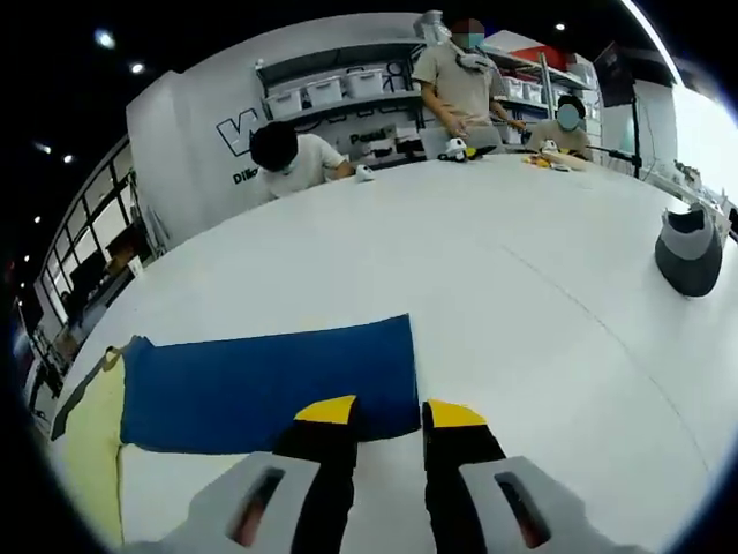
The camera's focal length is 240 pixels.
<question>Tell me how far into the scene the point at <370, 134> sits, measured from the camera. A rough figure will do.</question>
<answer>Around 212 cm.</answer>
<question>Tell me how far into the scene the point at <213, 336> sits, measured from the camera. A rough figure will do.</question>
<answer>Around 21 cm.</answer>
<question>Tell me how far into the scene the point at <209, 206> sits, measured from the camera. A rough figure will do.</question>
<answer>Around 202 cm.</answer>
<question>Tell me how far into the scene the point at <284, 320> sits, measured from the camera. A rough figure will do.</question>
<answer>Around 22 cm.</answer>
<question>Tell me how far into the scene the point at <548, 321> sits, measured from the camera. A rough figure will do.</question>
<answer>Around 15 cm.</answer>
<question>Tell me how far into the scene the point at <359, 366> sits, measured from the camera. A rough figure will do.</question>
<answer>Around 15 cm.</answer>
